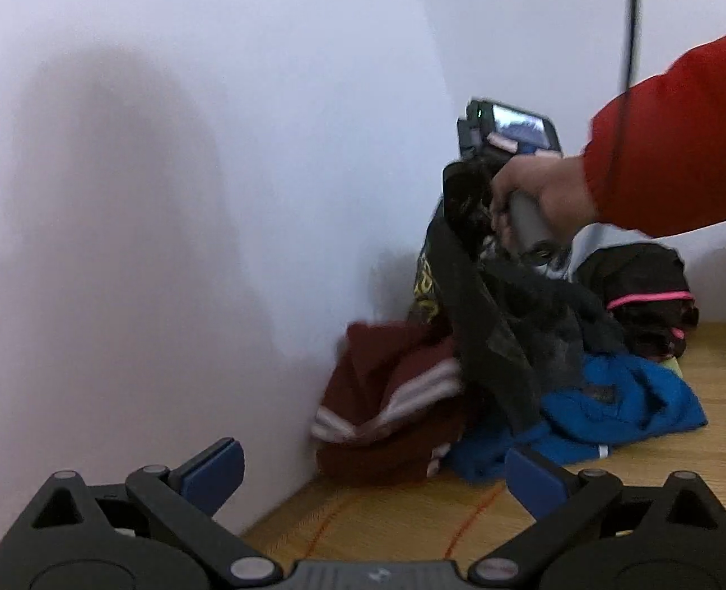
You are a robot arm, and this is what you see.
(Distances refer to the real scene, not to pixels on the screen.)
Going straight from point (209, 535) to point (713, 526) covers 10 cm.
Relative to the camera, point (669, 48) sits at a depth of 57 cm.
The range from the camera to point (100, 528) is 6 cm.
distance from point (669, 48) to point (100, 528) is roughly 100 cm
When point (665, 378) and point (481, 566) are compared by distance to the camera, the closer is point (481, 566).
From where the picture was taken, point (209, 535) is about 7 cm away.
